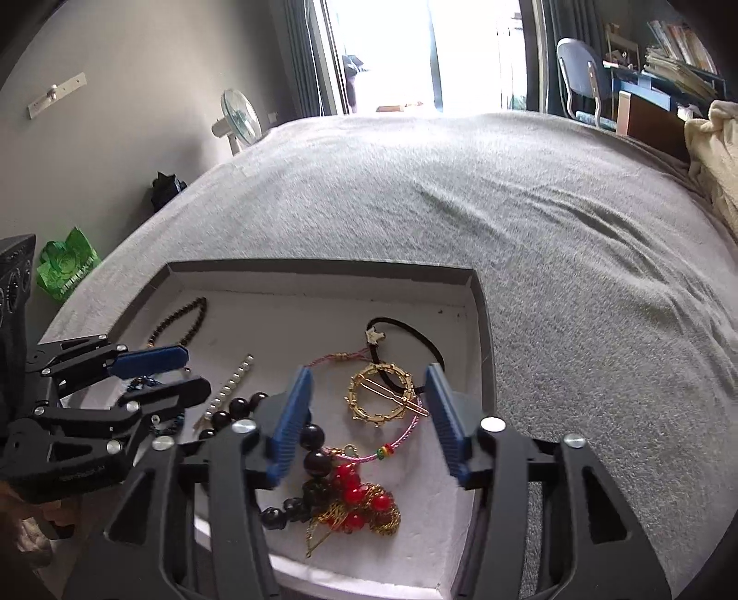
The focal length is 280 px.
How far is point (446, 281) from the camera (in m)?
0.18
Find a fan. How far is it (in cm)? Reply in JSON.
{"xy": [239, 123], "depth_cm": 127.8}
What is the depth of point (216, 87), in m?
1.28
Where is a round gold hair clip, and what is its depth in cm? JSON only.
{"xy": [360, 380], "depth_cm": 16.7}
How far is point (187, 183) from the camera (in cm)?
134.2
